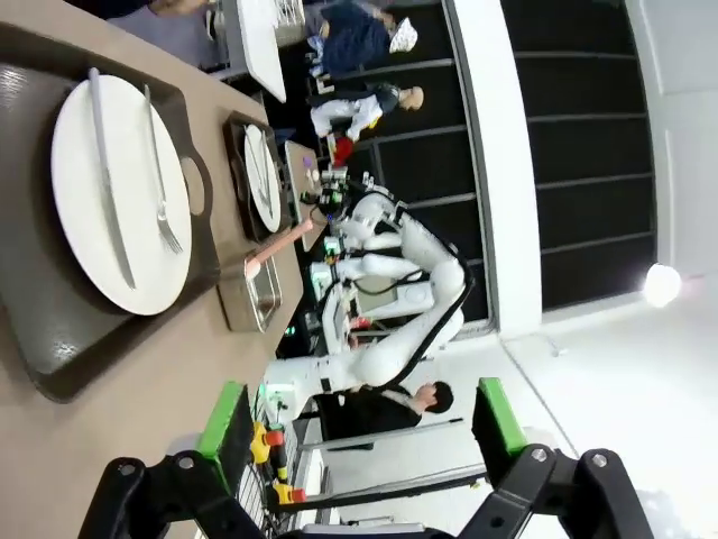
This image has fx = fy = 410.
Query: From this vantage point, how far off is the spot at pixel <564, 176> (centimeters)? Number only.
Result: 423.4
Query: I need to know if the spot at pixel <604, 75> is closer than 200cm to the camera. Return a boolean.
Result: False
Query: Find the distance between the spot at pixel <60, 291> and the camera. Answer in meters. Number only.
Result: 0.271
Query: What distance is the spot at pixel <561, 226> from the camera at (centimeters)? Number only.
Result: 438.6
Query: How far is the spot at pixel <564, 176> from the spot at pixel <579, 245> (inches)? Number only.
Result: 33.5
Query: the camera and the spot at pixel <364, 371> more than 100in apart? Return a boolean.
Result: False
